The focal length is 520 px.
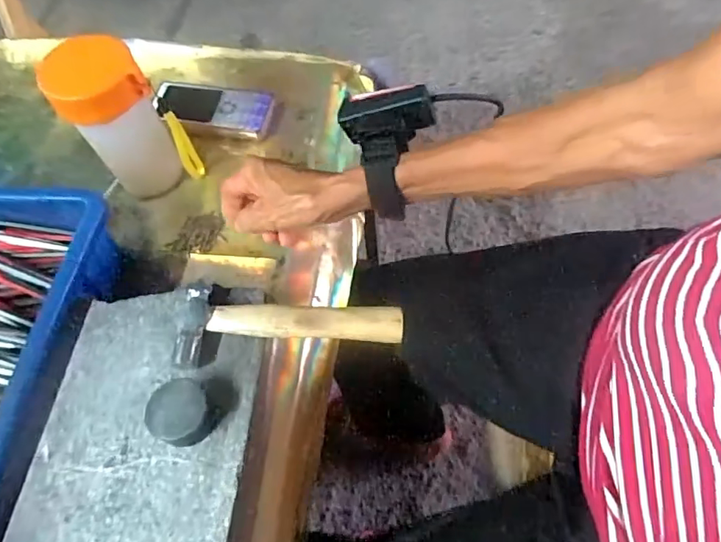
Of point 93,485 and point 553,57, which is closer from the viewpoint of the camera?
point 93,485

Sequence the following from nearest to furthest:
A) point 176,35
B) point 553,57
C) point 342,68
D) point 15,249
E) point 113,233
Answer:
1. point 15,249
2. point 113,233
3. point 342,68
4. point 553,57
5. point 176,35

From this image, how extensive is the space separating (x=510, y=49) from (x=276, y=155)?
954 mm

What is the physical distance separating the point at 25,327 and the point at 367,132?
0.287m

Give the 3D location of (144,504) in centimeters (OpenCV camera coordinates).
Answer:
(-12.8, 13.8, 30.8)

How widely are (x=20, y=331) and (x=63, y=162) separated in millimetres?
206

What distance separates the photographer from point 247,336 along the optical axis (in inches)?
14.00

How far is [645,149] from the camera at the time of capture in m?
0.309

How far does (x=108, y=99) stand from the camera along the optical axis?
1.284 ft

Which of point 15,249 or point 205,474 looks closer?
point 205,474

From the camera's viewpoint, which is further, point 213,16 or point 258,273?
point 213,16

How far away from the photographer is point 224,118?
20.40 inches

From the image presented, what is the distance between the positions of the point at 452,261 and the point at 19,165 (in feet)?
1.424

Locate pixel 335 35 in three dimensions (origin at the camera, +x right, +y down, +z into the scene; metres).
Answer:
(-0.064, -0.590, 1.310)

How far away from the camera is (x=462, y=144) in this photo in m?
0.357

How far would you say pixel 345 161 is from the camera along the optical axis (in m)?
0.508

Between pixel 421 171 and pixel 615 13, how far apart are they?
46.33 inches

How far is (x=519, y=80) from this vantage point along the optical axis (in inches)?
48.62

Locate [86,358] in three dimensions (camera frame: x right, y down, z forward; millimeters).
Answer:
(-189, 60, 359)

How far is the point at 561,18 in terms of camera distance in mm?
1278

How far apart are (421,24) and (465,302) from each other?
104.7 cm

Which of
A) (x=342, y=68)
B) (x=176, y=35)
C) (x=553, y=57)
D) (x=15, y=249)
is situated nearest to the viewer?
(x=15, y=249)

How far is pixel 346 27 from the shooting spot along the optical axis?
1.319 m
